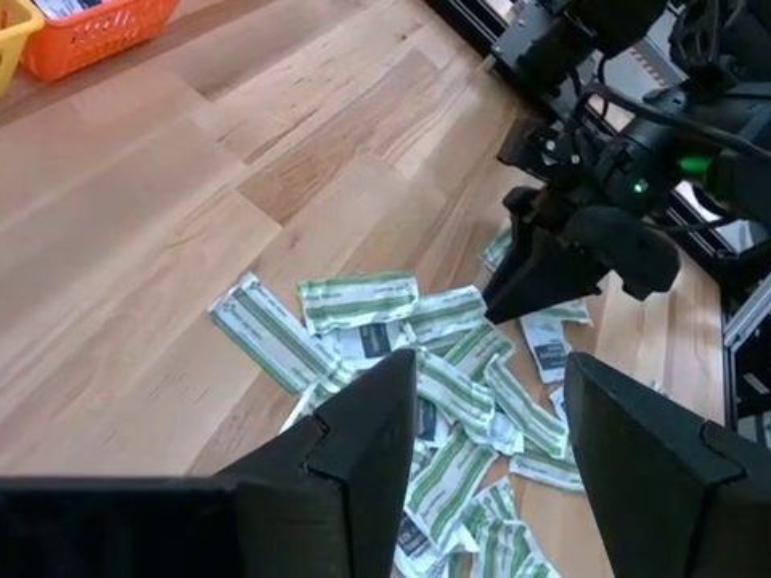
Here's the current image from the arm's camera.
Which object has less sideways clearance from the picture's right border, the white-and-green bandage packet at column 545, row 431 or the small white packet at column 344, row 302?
The white-and-green bandage packet

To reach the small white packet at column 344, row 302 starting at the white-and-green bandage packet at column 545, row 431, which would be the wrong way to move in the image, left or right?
Right

